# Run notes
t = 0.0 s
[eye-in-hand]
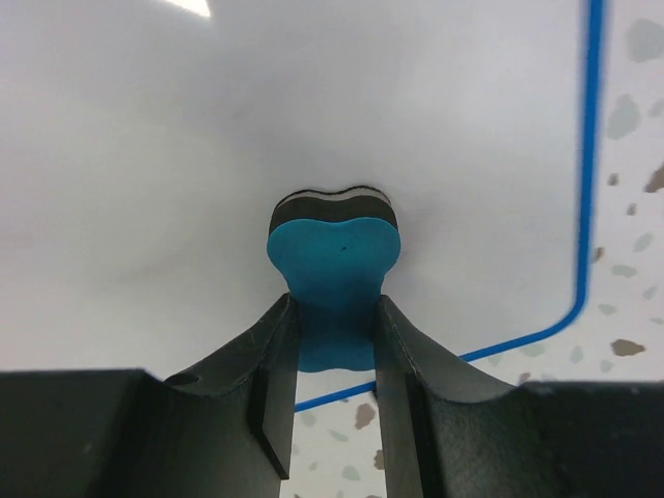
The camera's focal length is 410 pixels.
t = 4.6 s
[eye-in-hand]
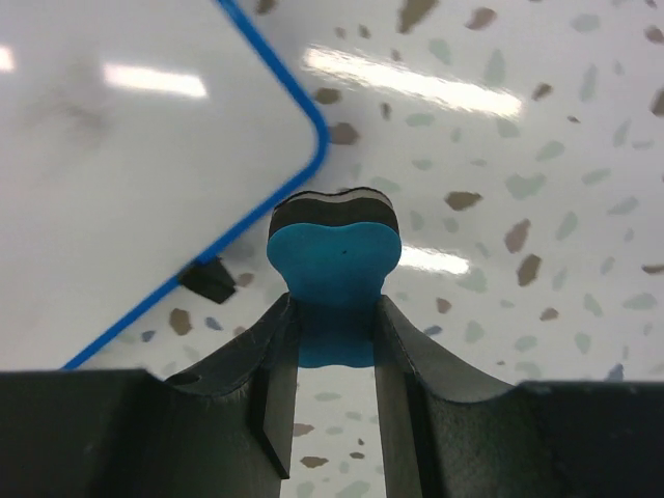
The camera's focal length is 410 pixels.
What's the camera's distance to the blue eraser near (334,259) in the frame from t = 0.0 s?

~4.7 inches

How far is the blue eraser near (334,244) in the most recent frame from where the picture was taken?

~4.6 inches

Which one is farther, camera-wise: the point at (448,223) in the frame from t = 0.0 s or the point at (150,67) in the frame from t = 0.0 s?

The point at (448,223) in the frame from t = 0.0 s

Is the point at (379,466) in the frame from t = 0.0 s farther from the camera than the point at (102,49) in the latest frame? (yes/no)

Yes

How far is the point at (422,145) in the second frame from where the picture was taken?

~8.6 inches

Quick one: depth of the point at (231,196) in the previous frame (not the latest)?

~5.1 inches

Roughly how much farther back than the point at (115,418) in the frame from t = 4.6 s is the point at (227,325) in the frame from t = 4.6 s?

~8.8 inches

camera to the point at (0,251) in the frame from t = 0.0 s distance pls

~5.2 inches

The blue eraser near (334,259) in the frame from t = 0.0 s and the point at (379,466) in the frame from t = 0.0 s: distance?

~8.1 inches

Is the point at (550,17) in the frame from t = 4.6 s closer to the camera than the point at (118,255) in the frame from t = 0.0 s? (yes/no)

No

